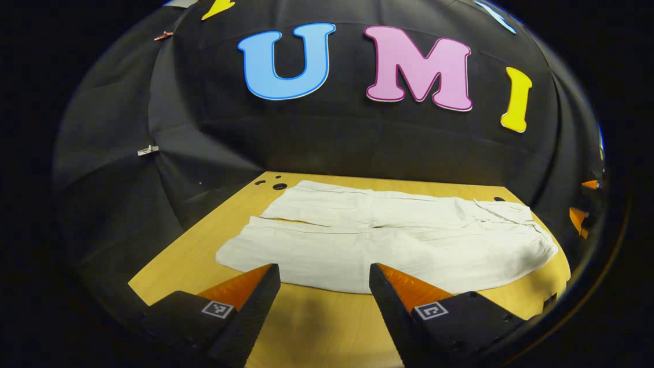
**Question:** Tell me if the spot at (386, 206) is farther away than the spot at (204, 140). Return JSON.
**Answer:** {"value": false}

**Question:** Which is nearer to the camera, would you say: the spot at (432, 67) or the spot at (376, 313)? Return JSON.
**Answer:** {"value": "spot at (376, 313)"}

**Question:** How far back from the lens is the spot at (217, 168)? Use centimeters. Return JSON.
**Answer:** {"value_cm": 72.0}

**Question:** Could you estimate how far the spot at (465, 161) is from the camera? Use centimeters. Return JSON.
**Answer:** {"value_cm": 52.8}

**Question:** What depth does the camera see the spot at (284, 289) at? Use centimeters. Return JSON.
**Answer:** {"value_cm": 26.9}

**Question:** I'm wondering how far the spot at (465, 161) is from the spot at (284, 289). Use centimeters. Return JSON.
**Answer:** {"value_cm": 69.8}

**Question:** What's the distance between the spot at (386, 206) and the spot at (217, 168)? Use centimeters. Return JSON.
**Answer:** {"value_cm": 70.5}

